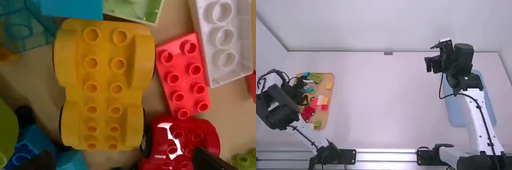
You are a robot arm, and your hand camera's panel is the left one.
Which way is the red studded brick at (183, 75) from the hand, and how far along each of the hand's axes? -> It needs 4.4 cm to the right, 3.3 cm up and 4.7 cm forward.
